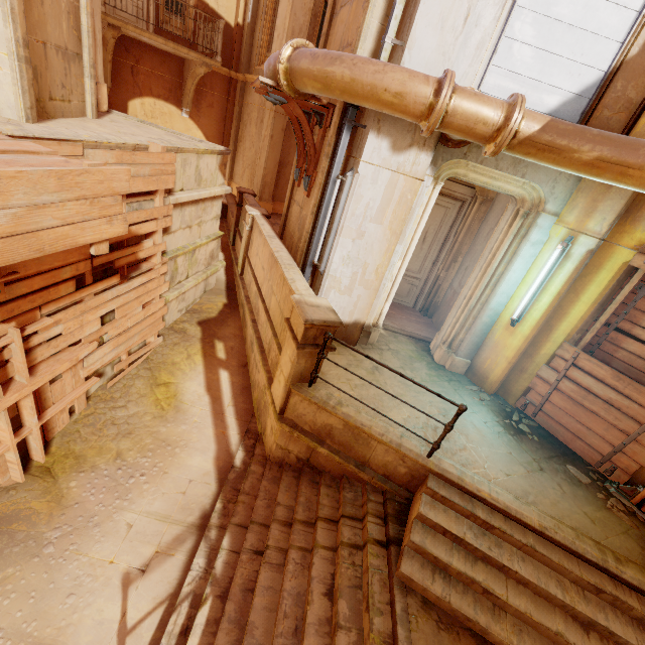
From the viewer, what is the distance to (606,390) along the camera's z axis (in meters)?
4.97

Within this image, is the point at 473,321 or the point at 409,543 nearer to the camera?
the point at 409,543

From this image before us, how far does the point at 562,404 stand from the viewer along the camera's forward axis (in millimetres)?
5438

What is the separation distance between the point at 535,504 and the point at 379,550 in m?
2.15

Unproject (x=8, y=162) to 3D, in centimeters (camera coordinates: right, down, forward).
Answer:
(-224, -114, 230)

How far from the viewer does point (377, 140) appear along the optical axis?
4.70m

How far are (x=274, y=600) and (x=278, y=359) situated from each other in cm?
322

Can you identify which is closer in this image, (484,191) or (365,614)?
(365,614)

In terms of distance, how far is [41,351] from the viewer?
4438 mm

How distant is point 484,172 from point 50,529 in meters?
8.14

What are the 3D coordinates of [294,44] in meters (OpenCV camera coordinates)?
(-0.40, -4.01, 4.66)

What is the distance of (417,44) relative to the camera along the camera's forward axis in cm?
425

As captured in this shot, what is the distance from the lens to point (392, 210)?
16.8ft

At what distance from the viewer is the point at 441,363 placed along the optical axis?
22.0 feet

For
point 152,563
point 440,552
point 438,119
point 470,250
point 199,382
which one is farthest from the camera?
point 470,250

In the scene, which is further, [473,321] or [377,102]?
[473,321]

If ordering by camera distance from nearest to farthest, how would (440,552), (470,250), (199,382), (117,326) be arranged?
(440,552) < (117,326) < (199,382) < (470,250)

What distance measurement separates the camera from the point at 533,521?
13.0 ft

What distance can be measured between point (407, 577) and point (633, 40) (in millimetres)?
7119

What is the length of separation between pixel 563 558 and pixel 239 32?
17507mm

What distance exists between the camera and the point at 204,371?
732 cm

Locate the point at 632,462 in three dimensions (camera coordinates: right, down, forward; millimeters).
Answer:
(4609, 2076, 4797)

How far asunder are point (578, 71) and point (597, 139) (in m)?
1.25
